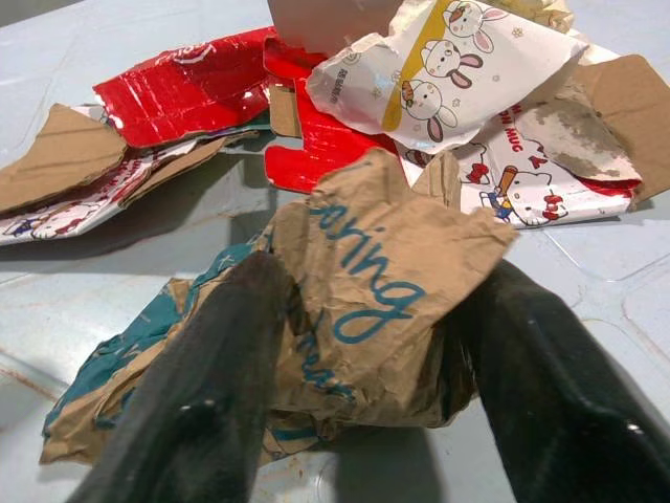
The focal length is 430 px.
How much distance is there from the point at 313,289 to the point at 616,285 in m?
0.11

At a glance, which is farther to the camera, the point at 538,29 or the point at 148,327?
the point at 538,29

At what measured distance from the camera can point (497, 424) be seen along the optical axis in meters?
0.08

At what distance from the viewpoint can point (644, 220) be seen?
16.6cm

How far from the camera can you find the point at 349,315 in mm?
88

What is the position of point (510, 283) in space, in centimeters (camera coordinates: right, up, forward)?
(3.4, -0.7, 8.2)

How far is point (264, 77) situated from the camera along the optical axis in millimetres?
233

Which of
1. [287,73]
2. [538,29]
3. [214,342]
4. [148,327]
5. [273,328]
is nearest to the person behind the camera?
[214,342]

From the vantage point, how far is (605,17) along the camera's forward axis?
13.06 inches

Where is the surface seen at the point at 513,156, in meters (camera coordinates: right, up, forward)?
(0.077, 0.040, 0.179)

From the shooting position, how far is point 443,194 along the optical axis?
4.30 inches

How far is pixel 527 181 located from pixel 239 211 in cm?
12.2

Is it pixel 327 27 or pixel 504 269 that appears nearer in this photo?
pixel 504 269

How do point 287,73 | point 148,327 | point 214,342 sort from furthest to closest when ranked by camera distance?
point 287,73, point 148,327, point 214,342

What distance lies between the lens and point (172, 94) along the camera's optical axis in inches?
8.86

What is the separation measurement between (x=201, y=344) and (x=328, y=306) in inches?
1.30

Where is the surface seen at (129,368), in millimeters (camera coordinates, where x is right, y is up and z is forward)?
(-54, -31, 112)

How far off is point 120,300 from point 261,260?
8.5 centimetres

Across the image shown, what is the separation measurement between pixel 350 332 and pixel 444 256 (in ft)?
0.08

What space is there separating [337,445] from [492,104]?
13.3cm

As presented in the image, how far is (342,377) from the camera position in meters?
0.09

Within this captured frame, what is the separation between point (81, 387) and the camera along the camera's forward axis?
0.11m

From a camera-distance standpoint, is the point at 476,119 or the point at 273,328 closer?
the point at 273,328
